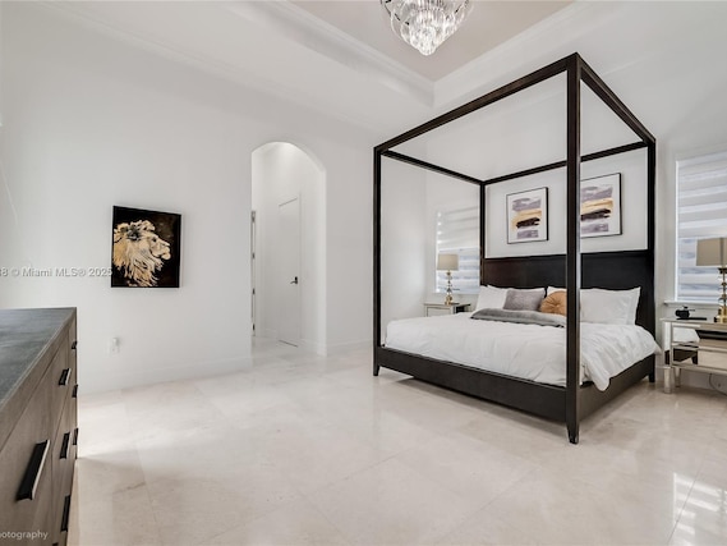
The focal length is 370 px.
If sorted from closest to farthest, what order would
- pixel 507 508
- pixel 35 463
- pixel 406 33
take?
pixel 35 463 < pixel 507 508 < pixel 406 33

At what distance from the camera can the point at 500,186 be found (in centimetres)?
496

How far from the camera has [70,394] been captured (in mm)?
1587

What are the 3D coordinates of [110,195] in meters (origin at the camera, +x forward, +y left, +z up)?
(3.19, 2.22, 0.68)

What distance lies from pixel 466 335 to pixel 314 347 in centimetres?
247

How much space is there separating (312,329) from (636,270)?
3.74 meters

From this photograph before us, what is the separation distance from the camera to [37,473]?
0.73 meters

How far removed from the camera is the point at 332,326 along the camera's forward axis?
15.7 feet

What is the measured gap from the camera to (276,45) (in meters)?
3.35

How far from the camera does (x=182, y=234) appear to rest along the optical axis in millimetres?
3566

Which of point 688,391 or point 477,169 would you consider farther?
point 477,169

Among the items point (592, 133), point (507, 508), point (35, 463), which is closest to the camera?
point (35, 463)

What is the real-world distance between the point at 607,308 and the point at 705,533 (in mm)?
2380

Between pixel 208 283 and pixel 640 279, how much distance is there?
4338 millimetres

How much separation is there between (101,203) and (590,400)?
4111 mm

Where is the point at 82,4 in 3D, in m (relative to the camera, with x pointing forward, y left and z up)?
(2.89, 2.25, 2.14)

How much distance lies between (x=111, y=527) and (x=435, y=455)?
1.56 meters

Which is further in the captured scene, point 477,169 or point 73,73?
point 477,169

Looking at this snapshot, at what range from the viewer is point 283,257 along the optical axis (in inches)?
225

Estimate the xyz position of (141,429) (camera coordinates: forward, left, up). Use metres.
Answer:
(2.42, 1.48, -1.04)

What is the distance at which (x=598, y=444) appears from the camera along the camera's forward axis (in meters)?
2.25

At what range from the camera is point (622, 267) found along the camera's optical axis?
3808mm
